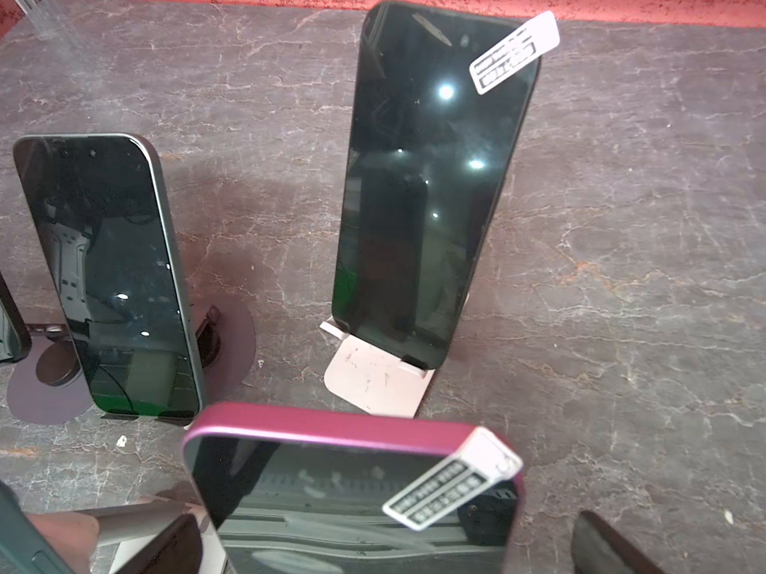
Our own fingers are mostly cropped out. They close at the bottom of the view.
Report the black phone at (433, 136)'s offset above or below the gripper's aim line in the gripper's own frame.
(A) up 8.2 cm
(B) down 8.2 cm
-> (A) up 8.2 cm
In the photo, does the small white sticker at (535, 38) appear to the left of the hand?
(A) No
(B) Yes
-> (A) No
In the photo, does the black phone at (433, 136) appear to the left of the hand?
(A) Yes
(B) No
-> (B) No
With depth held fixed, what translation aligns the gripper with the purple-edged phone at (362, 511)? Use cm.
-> Left 0.4 cm / up 1.9 cm
